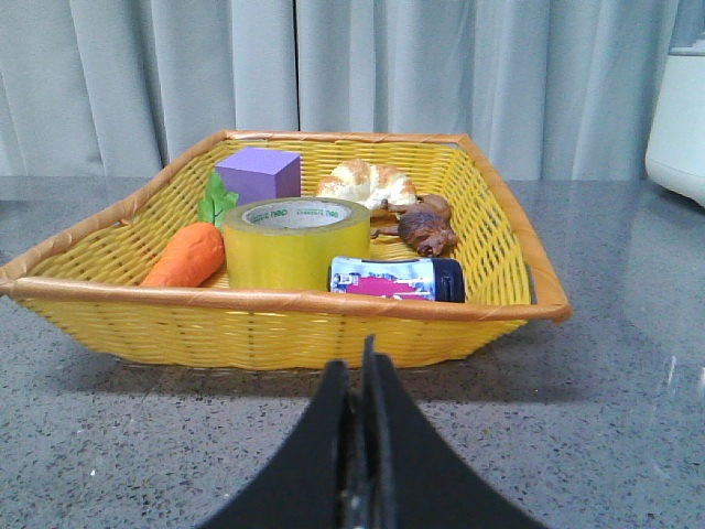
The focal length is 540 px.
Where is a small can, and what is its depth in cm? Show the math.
Position in the image: (397, 279)
Edge pixels: (328, 278), (464, 280)
Apparent size = sqrt((464 - 328)^2 + (280 - 278)^2) = 136 px
Actual size ≈ 7.8 cm
Distance from the camera = focal length * actual size / apparent size = 540 * 7.8 / 136 = 31.0 cm
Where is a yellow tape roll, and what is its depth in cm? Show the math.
Position in the image: (294, 243)
Edge pixels: (223, 240), (369, 246)
Apparent size = sqrt((369 - 223)^2 + (246 - 240)^2) = 146 px
Actual size ≈ 10.4 cm
Distance from the camera = focal length * actual size / apparent size = 540 * 10.4 / 146 = 38.5 cm
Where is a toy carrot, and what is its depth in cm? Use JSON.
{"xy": [187, 254], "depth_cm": 38.7}
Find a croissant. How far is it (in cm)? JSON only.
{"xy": [364, 183], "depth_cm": 51.0}
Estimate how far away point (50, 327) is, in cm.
36.5
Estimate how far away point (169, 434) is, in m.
0.26
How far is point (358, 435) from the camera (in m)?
0.10
